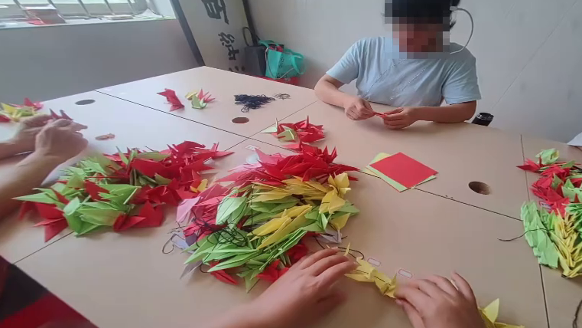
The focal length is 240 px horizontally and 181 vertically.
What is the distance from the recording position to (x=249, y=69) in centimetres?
205.6

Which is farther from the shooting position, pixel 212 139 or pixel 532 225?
pixel 212 139

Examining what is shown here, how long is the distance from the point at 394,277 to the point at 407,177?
31.1cm

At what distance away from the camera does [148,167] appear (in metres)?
0.54

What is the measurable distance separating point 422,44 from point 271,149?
637 millimetres

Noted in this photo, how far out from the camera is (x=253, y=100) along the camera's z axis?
3.041 feet

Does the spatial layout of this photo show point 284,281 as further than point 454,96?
No

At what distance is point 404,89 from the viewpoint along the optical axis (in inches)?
32.98

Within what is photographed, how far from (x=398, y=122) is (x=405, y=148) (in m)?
0.12

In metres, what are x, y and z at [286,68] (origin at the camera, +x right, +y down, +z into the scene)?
(-0.018, -0.962, 1.942)

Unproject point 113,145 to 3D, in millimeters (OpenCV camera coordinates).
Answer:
(-447, -58, 699)

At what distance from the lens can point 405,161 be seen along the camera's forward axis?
0.60 meters

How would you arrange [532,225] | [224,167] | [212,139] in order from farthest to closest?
[212,139]
[224,167]
[532,225]

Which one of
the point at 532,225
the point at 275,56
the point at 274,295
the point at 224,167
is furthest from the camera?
the point at 275,56

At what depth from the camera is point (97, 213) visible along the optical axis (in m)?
0.45

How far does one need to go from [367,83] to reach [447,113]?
1.057ft

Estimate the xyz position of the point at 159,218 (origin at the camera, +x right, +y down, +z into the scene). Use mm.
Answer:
(-234, 131, 468)

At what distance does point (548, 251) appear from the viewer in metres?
0.34

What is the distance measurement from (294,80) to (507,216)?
2.02 meters

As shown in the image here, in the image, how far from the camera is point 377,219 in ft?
1.46

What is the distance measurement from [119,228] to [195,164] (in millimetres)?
202

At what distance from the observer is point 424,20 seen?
69.3 centimetres

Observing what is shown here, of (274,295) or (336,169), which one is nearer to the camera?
(274,295)
